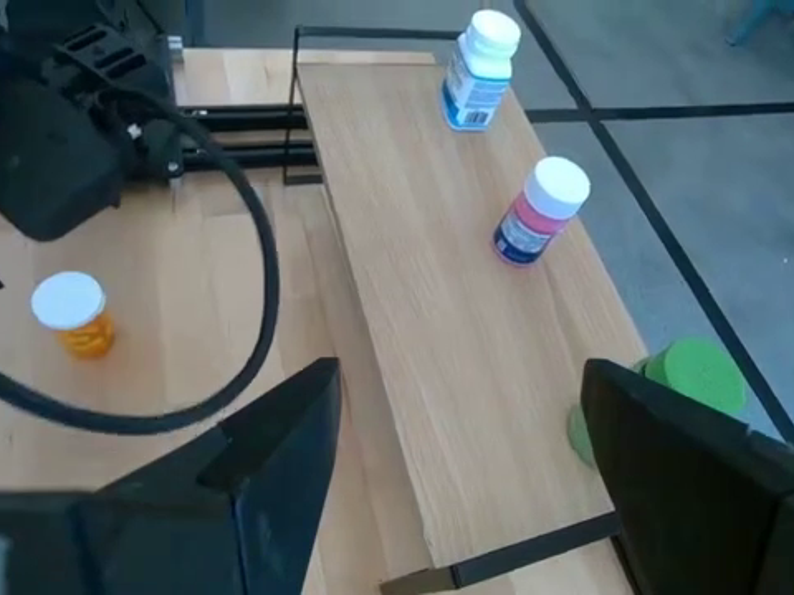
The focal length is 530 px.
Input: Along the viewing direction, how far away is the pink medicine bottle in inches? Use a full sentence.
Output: Along the camera's viewing axis, the pink medicine bottle is 13.6 inches out.
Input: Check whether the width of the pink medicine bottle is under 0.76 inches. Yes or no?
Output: no
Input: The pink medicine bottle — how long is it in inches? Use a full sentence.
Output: The overall length of the pink medicine bottle works out to 3.2 inches.
